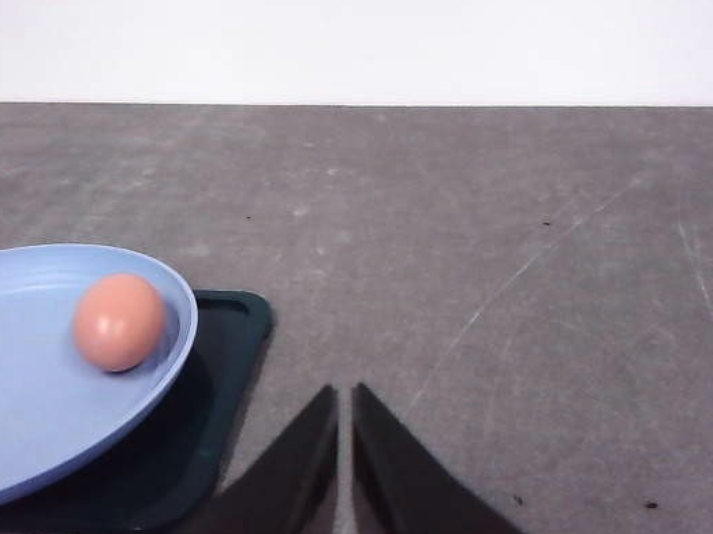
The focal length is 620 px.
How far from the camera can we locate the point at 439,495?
0.268 feet

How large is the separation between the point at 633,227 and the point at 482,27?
1.006ft

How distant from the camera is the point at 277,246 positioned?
1.423 ft

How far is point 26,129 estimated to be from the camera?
2.116ft

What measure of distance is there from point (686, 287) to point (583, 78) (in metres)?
0.362

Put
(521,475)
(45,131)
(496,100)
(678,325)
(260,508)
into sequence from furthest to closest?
(496,100)
(45,131)
(678,325)
(521,475)
(260,508)

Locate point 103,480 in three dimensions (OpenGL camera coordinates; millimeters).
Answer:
(-107, -90, -261)

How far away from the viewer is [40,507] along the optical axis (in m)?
0.248

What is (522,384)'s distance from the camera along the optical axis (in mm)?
315

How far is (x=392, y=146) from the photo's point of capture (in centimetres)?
59.8

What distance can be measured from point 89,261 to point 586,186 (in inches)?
15.19

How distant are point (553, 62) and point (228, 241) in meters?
0.429

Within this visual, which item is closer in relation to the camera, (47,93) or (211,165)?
(211,165)

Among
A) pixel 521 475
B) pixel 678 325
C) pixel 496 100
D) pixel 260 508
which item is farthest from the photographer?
pixel 496 100

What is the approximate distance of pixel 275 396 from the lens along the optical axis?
308 millimetres

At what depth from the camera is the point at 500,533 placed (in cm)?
7.3

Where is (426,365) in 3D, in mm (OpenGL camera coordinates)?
(37, -52, -328)

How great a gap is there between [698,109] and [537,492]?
1.903 feet

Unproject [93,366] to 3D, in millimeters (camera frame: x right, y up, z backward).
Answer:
(-134, -51, -314)

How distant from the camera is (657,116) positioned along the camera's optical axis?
26.17 inches

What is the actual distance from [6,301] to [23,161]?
265mm

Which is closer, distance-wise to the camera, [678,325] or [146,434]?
[146,434]

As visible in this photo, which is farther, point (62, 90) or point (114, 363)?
point (62, 90)
